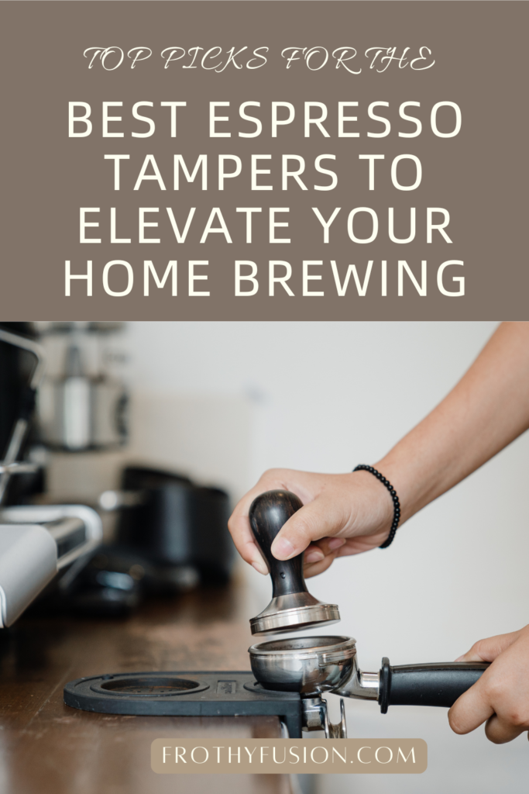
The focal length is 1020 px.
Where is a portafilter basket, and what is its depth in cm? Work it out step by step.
Pixel: (304, 664)
Endpoints: (252, 667), (354, 661)
Span in pixels = √((354 − 252)² + (667 − 661)²) = 102 px
True span ≈ 6.0 cm
Distance = focal length × true span ÷ span in pixels = 1020 × 6.0 ÷ 102 = 60.0 cm
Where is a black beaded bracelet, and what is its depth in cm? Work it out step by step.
Pixel: (393, 498)
Endpoints: (372, 466), (390, 544)
Span in pixels = √((390 − 372)² + (544 − 466)²) = 80 px
True span ≈ 6.1 cm
Distance = focal length × true span ÷ span in pixels = 1020 × 6.1 ÷ 80 = 77.8 cm
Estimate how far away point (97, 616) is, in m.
1.052
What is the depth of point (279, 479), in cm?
73.5
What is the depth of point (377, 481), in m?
0.764
